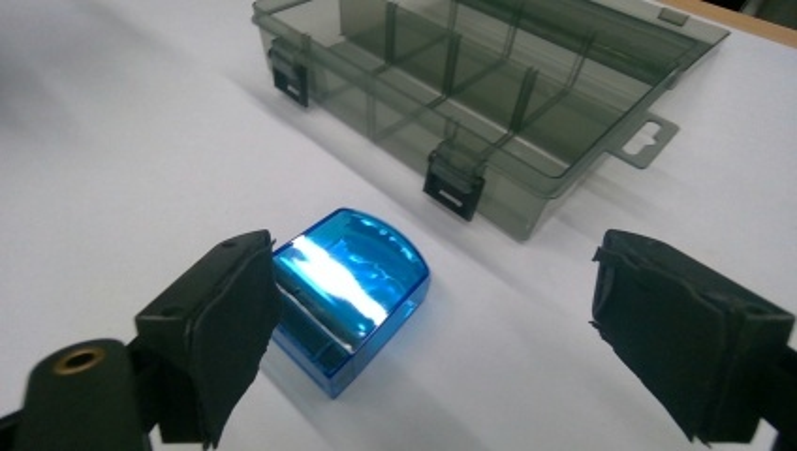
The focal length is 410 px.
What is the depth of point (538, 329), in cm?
15.7
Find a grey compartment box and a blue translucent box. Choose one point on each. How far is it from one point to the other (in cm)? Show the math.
Grey compartment box: at (499, 89), depth ≈ 21.9 cm
Blue translucent box: at (350, 267), depth ≈ 14.7 cm
Gap in the image plane ≈ 11.3 cm
Depth gap = 21.9 - 14.7 = 7.2 cm
Distance = sqrt(gap in the image plane^2 + depth gap^2) = sqrt(11.3^2 + 7.2^2) = 13.4 cm
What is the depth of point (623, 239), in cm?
8.7
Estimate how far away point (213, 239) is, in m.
0.177
